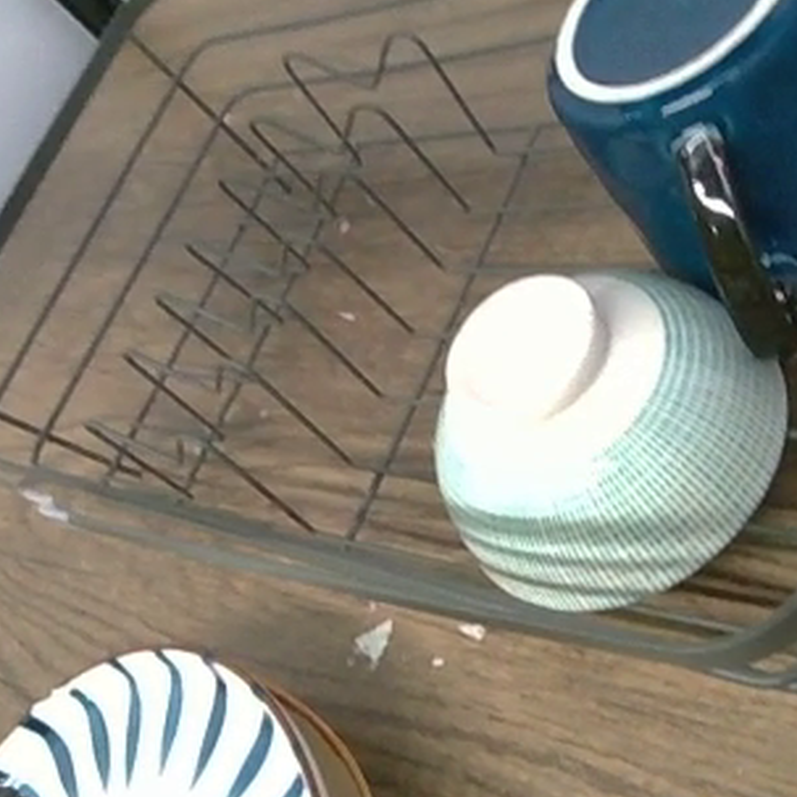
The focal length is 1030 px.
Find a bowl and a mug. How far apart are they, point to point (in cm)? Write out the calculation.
Bowl: pixel (614, 419), depth: about 27.4 cm
Mug: pixel (729, 90), depth: about 25.6 cm
Difference across the image: about 8.5 cm
Depth difference = 27.4 - 25.6 = 1.8 cm
Total distance = sqrt(difference across the image^2 + depth difference^2) = sqrt(8.5^2 + 1.8^2) = 8.7 cm
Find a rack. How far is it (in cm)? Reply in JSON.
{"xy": [211, 390], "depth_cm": 50.9}
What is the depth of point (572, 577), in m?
0.292
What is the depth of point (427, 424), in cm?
41.1
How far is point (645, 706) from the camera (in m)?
0.305
